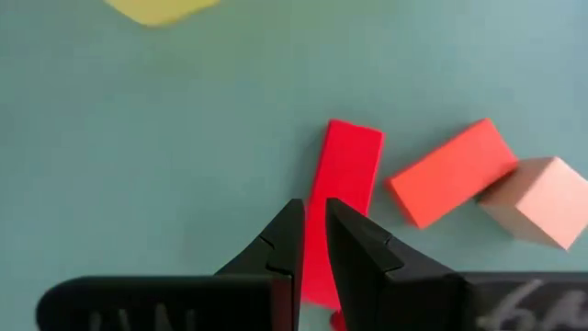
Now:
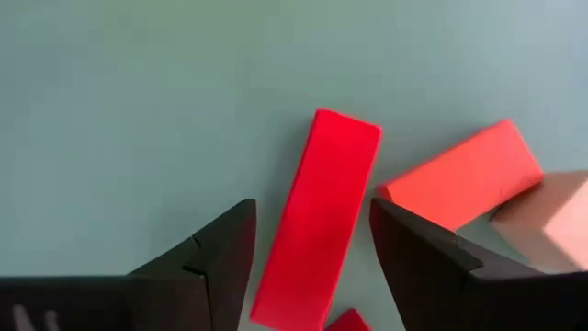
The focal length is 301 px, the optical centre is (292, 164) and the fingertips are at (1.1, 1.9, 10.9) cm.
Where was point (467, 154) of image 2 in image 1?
[454, 150]
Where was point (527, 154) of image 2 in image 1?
[504, 147]
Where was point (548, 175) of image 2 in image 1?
[522, 161]
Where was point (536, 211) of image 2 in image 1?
[512, 192]
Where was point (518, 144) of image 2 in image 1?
[496, 139]
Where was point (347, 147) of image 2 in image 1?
[357, 151]
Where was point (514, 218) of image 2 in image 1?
[496, 200]
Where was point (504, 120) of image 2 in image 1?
[484, 120]
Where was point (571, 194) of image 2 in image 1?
[539, 177]
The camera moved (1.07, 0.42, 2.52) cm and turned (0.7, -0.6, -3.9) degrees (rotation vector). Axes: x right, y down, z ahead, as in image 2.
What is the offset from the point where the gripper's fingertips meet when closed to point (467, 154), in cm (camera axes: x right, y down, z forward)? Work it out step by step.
Same point in image 1: (454, 150)
Lens distortion: small, but there's too little parallax to triangulate reliably
Depth ≈ 12.4 cm
Right of the camera = (x - centre x) · depth / focal length = (467 - 292) · 12.4 / 301 = 7.2 cm
Down from the camera = (y - centre y) · depth / focal length = (154 - 164) · 12.4 / 301 = -0.4 cm
Offset = (right, down, depth) - fingertips = (7.2, -0.4, 12.4) - (1.1, 1.9, 10.9) = (6.1, -2.3, 1.5) cm
Would the fingertips close on that exact spot? no
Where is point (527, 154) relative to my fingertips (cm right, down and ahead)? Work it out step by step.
Same point in image 1: (504, 147)
Lens distortion: small
Without the rotation = (504, 147) rotated by (-0.7, 0.6, 3.9) degrees = (509, 165)
Parallax in x = 509 - 527 = -18 px
Pixels from centre = 509 - 292 = 217 px
Depth = (focal length · move right - pixels from centre · move ahead) / parallax = (301 · 1.07 - 217 · 2.52) / (-18) = (322.07 - 546.84) / (-18) = -224.77 / (-18) = 12.5 cm
Right of the camera = (x - centre x) · depth / focal length = (527 - 292) · 12.5 / 301 = 9.8 cm
Down from the camera = (y - centre y) · depth / focal length = (154 - 164) · 12.5 / 301 = -0.4 cm
Offset = (right, down, depth) - fingertips = (9.8, -0.4, 12.5) - (1.1, 1.9, 10.9) = (8.7, -2.3, 1.6) cm
Would the fingertips close on that exact spot? no
